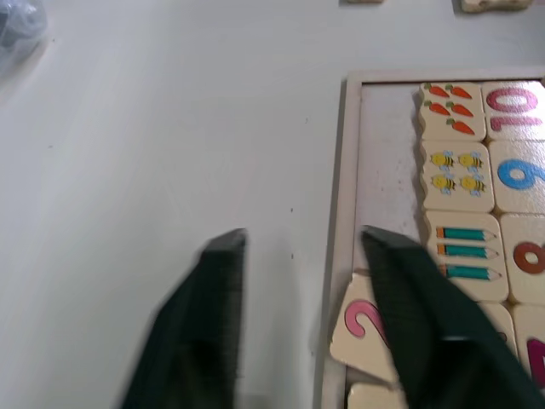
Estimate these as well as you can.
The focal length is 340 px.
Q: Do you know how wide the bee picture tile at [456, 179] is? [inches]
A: About 1.1 in, judging by the image.
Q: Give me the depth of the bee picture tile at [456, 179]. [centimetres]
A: Depth: 14.6 cm.
